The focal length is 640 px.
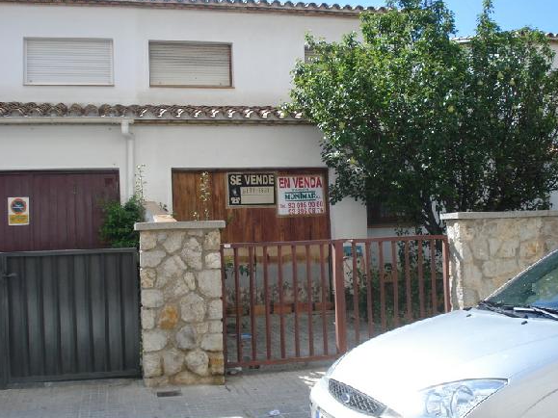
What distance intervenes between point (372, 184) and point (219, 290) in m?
3.87

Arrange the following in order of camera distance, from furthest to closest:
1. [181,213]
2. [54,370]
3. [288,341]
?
[181,213], [288,341], [54,370]

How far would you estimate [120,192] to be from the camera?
1003 centimetres

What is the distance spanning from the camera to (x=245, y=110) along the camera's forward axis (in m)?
10.5

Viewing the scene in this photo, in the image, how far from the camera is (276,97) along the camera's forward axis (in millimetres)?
12032

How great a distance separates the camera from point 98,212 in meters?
9.92

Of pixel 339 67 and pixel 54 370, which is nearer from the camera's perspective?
pixel 54 370

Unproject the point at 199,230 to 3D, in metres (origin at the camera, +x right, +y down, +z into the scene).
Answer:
(-0.83, 0.23, 6.69)

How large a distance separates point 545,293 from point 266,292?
10.5 feet

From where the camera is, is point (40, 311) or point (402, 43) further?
point (402, 43)

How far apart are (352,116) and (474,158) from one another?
1.79 m

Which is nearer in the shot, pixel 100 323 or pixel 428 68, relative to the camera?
pixel 100 323

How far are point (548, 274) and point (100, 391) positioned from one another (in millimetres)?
4317

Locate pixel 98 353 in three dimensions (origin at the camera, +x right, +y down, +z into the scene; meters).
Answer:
(-1.87, 1.50, 6.66)

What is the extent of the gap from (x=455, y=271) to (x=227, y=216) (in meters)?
4.12

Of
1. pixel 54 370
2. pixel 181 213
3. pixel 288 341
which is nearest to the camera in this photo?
pixel 54 370

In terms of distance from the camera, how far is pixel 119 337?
22.0ft

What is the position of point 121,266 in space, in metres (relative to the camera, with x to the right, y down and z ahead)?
(-1.65, 0.60, 6.74)

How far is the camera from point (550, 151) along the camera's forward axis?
926 cm

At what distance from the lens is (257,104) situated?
39.2 feet

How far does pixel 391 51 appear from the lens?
9.26m

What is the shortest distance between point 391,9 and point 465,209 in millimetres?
3328

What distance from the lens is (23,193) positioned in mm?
9719
